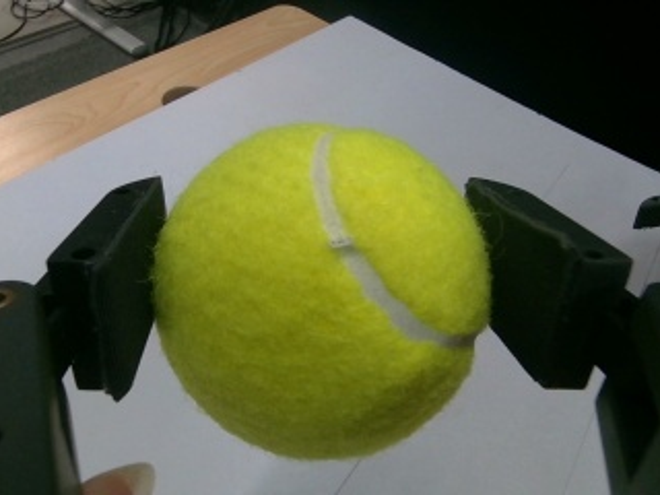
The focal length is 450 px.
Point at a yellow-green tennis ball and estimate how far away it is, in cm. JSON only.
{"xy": [322, 281], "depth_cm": 7.2}
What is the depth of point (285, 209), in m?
0.08
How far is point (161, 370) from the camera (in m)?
0.25
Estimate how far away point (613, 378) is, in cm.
7.4
